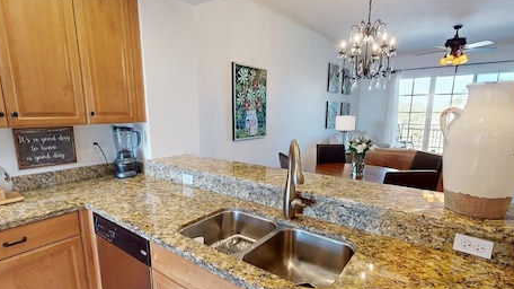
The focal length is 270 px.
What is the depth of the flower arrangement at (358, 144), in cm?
279.7
